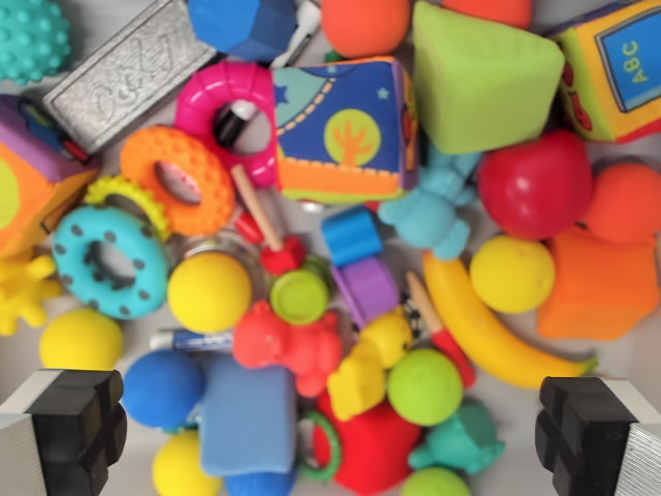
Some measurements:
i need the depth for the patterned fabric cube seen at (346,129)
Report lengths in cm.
31.4 centimeters

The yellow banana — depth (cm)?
42.4 centimeters

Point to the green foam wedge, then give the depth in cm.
(483,74), 31.4 centimeters

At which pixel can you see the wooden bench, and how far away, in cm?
no wooden bench in this image

